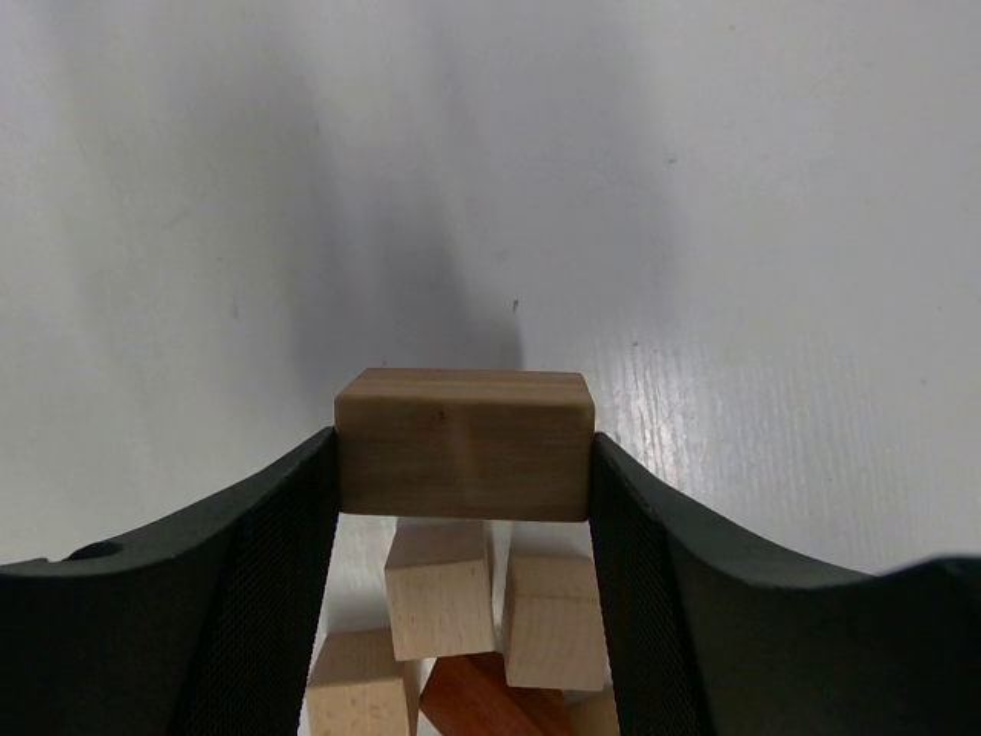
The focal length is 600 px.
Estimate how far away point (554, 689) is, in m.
0.194
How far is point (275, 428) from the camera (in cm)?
19.1
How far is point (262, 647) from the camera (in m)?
0.099
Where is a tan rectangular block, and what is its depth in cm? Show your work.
Location: (437, 568)
Edges: (388, 594), (489, 587)
Apparent span = √((489 - 388)² + (594 - 587)²) = 101 px
Real span ≈ 2.9 cm
Depth = focal length · real span / apparent span = 600 · 2.9 / 101 = 17.2 cm
